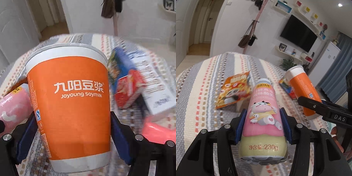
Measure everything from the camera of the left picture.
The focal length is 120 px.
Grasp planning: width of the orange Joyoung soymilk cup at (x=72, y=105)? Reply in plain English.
The orange Joyoung soymilk cup at (x=72, y=105): about 2.6 inches.

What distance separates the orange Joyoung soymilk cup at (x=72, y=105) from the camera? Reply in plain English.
Its depth is about 3.3 inches.

